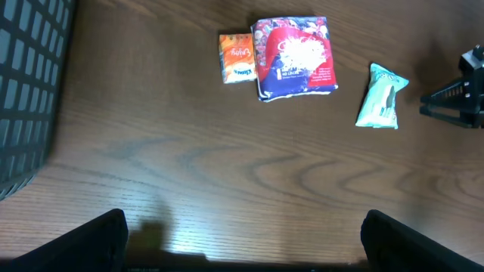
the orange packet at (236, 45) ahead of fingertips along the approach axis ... 0.342 m
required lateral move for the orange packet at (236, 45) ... Left
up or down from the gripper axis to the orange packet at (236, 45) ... Up
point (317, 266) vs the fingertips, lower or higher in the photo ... Lower
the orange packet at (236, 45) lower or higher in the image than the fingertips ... Higher
